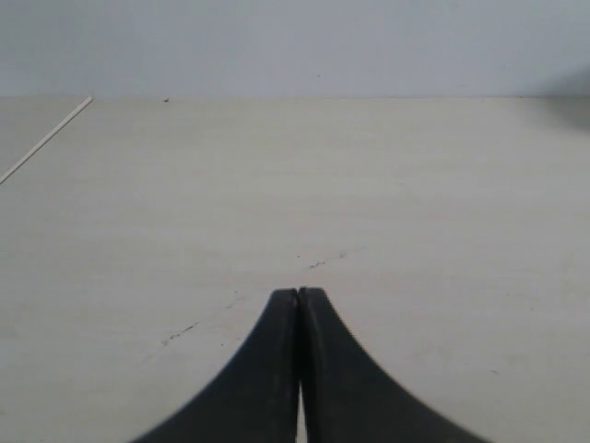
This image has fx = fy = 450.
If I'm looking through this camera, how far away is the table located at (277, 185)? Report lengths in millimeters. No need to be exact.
487 millimetres

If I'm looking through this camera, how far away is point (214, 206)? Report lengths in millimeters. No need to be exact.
459 millimetres

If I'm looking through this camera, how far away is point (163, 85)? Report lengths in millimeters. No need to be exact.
677 millimetres

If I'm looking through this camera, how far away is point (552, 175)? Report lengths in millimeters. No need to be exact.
480 millimetres

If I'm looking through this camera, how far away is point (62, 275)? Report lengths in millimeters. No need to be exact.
385 millimetres

